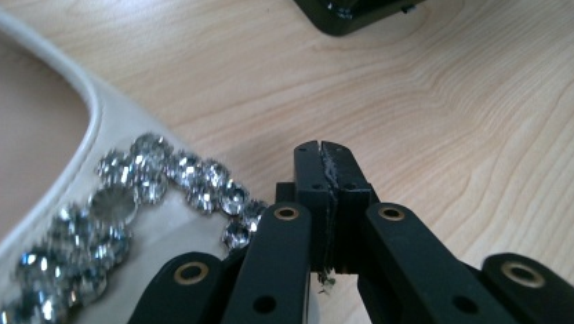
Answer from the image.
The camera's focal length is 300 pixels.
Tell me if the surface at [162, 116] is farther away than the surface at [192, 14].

no

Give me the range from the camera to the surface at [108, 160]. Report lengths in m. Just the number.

0.081

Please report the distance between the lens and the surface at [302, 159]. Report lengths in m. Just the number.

0.091

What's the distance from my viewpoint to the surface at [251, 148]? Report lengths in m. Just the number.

0.119

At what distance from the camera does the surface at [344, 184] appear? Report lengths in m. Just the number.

0.077

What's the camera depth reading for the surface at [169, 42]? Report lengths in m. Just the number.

0.125

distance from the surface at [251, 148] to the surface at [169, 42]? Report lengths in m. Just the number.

0.057

